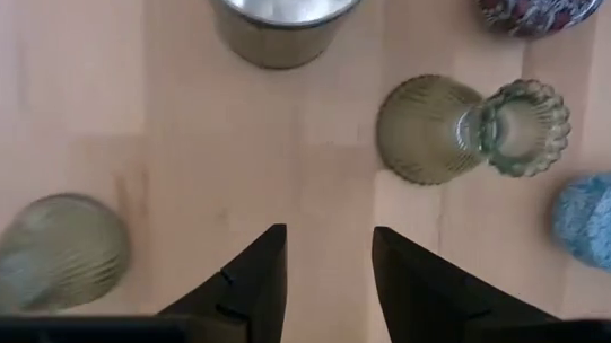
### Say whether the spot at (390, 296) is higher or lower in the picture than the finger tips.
lower

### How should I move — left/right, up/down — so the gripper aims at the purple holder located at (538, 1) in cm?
right: 11.3 centimetres, then up: 7.7 centimetres

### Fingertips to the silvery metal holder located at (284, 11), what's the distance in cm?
about 8.5 centimetres

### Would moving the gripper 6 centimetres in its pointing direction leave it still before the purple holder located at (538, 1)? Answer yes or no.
yes

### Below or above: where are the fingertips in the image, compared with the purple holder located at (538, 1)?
below

